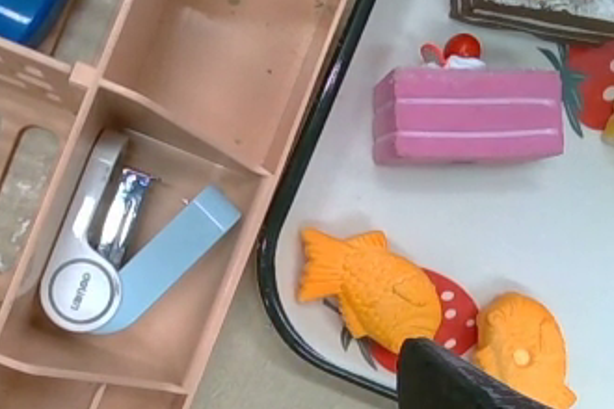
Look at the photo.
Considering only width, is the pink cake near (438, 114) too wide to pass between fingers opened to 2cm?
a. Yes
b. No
a
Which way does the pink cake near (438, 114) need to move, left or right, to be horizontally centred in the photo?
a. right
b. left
b
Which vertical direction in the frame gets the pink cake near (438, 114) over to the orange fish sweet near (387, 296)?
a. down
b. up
a
